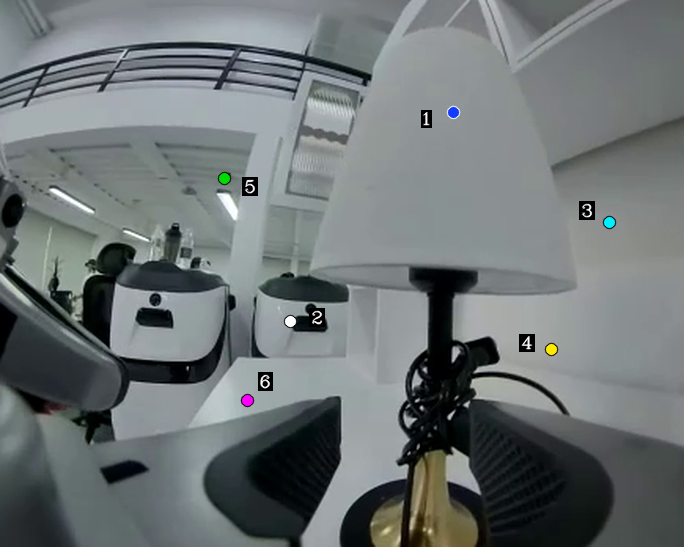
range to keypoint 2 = 1.19 m.
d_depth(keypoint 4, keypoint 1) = 0.24 m.
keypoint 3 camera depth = 0.24 m.
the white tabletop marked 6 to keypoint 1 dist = 0.52 m.
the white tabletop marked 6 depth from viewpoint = 0.43 m.
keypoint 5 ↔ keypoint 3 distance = 4.04 m.
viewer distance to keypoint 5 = 3.38 m.
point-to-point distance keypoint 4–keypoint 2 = 1.09 m.
